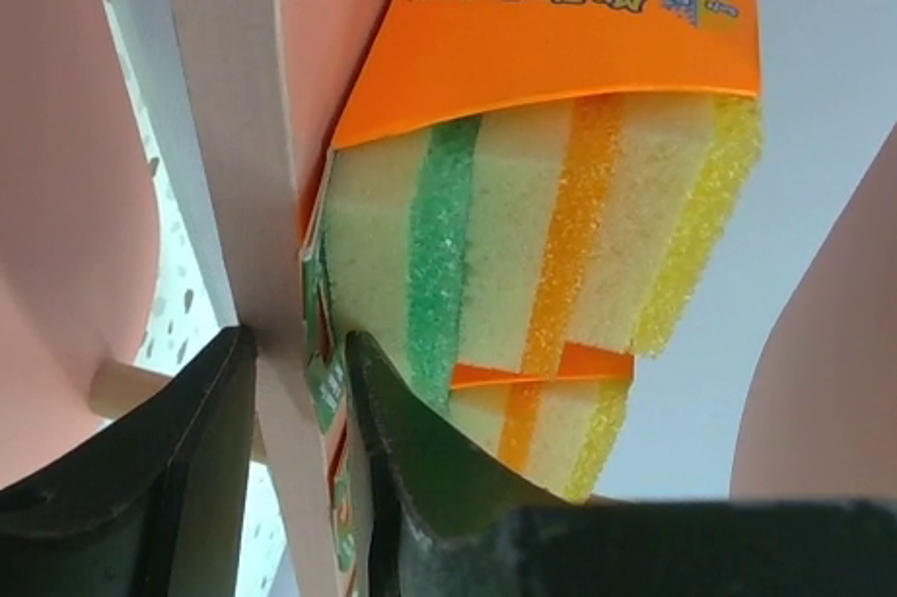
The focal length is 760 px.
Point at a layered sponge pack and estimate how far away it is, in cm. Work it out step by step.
Pixel: (545, 146)
Endpoints: (383, 27), (742, 181)
Size in the image = sqrt((742 - 383)^2 + (181 - 27)^2) = 391 px
Physical size ≈ 6.5 cm
Distance = focal length * physical size / size in the image = 760 * 6.5 / 391 = 12.6 cm
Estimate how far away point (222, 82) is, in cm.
10.2
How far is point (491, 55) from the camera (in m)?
0.126
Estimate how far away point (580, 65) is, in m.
0.121
